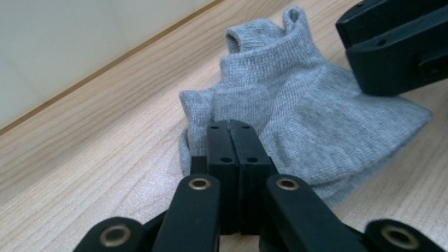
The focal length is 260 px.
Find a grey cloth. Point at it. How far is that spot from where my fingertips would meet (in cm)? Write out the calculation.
Where the fingertips would meet: at (224, 145), depth ≈ 11.4 cm
Grey cloth: at (334, 130), depth ≈ 8.9 cm
Ahead = object depth − fingertip depth = 8.9 − 11.4 = -2.5 cm
Right of the fingertips ≈ 3.5 cm
Down from the fingertips ≈ -0.7 cm
Total distance = √(ahead² + right² + down²) = √((-2.5)² + 3.5² + (-0.7)²) = 4.4 cm
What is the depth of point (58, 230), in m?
0.110
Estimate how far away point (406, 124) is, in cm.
8.1
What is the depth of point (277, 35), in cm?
11.3
